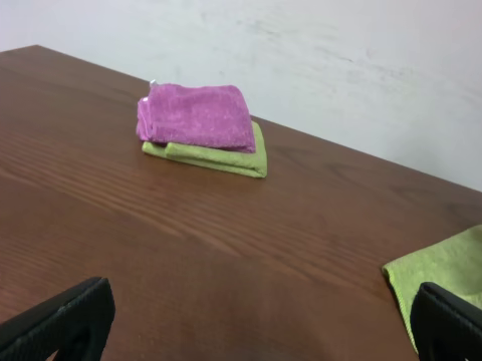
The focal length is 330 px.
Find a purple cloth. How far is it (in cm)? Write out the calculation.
Pixel: (188, 115)
Edges: (137, 114), (251, 119)
Size in pixels = sqrt((251 - 137)**2 + (119 - 114)**2) = 114 px
Physical size ~ 15.4 cm
Depth = focal length * physical size / size in pixels = 330 * 15.4 / 114 = 44.6 cm
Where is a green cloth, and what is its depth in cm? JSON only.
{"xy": [243, 163], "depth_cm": 44.1}
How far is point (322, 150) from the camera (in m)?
0.58
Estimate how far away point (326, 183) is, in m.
0.49
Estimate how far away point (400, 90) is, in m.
0.58
